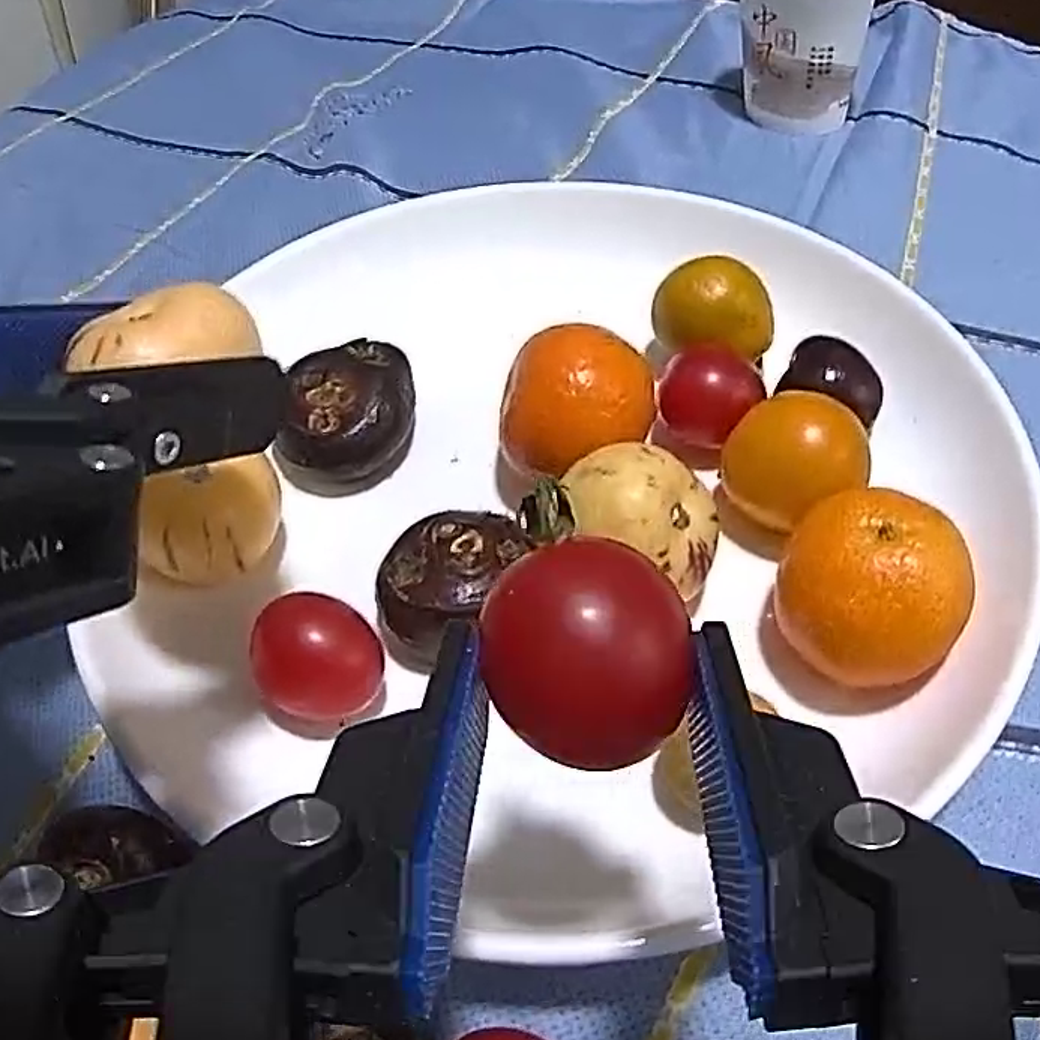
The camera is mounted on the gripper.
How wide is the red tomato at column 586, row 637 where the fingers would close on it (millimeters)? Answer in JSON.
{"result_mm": 26}
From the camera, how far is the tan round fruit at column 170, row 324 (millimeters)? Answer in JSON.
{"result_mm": 160}
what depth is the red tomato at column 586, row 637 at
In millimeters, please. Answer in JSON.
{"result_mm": 107}
